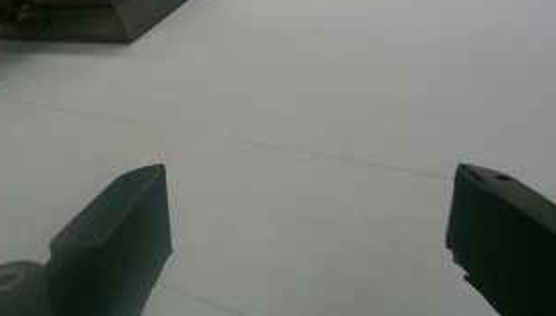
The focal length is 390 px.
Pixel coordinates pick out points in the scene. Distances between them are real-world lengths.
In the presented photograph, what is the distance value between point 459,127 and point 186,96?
17.4cm

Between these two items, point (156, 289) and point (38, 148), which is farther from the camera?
point (38, 148)

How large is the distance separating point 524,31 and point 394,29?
0.285ft

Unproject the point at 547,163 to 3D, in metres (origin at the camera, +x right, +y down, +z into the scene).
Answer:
(0.124, 0.003, 0.180)

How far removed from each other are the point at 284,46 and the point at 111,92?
0.14 m

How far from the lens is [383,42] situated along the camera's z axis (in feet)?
0.95

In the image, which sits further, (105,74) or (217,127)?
(105,74)

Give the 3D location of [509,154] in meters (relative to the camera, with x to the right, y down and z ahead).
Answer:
(0.111, -0.002, 0.188)

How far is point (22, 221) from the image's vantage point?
20.2 cm

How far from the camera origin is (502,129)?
201 mm

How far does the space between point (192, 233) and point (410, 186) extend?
10.3 cm

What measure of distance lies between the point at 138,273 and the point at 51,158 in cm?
20.0

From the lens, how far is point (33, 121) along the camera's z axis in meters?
0.28

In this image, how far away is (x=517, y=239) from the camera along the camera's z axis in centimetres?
7.5

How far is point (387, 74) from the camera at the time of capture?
0.837ft

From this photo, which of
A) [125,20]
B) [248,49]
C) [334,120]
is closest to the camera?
[334,120]

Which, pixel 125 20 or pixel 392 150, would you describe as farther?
pixel 125 20

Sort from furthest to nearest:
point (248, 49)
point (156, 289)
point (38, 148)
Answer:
point (248, 49)
point (38, 148)
point (156, 289)

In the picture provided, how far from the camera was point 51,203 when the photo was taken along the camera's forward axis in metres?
0.21

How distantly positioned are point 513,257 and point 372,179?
112 millimetres

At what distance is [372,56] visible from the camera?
276mm

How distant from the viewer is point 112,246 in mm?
67

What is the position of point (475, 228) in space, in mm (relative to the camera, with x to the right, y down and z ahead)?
(44, 16, 87)
